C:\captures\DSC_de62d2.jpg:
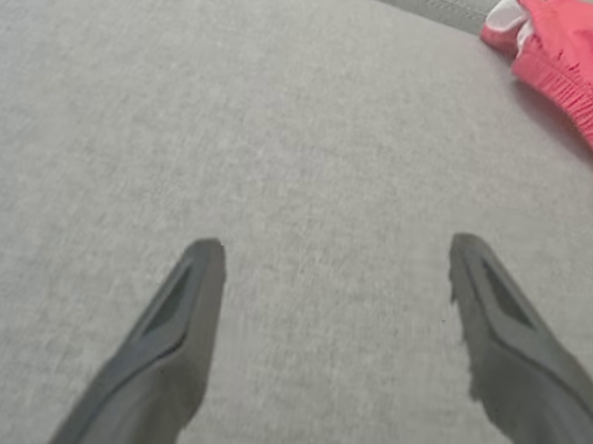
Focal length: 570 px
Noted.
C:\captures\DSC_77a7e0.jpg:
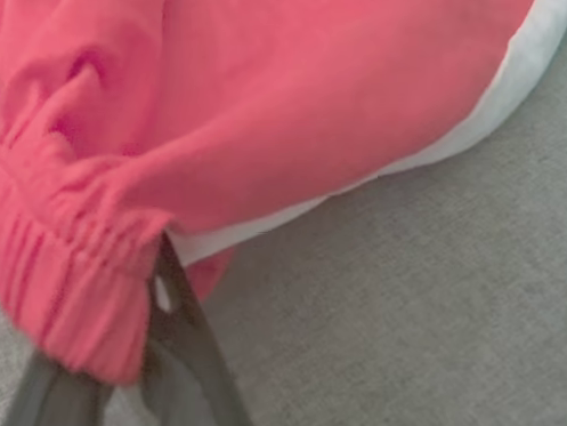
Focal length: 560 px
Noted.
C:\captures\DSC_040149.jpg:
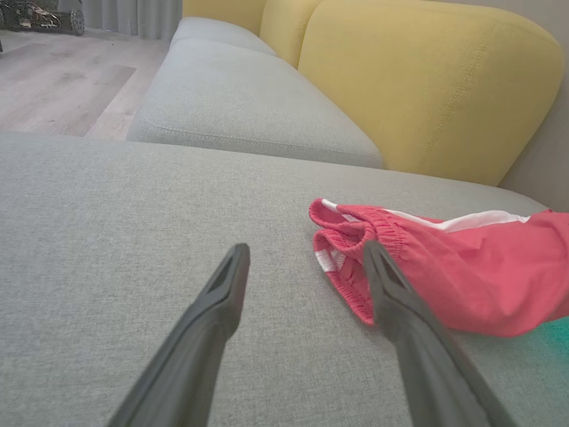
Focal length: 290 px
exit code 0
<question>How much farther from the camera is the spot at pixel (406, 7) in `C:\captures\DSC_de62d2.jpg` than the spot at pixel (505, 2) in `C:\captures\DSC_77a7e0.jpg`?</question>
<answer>29.2 centimetres</answer>
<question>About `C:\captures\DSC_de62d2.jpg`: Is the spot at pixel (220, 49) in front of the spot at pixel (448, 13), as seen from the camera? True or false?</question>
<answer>true</answer>
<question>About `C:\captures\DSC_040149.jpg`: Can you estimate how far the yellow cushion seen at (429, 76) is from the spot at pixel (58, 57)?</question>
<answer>226.3 centimetres</answer>
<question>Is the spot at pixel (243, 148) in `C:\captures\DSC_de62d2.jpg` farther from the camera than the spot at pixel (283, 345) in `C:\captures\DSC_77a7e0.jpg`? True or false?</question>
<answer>true</answer>
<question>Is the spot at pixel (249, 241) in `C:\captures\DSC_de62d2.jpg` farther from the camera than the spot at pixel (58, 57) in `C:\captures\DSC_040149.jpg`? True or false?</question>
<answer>false</answer>
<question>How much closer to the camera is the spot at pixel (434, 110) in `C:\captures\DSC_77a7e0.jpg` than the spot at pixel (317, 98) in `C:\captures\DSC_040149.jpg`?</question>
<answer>69.8 centimetres</answer>
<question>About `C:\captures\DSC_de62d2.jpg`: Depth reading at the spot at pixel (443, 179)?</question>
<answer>24.3 centimetres</answer>
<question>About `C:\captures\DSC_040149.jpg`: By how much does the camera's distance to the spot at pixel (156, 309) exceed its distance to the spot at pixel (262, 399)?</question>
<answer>2.9 centimetres</answer>
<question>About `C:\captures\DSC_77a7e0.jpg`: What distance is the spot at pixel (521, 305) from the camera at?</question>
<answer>16.9 centimetres</answer>
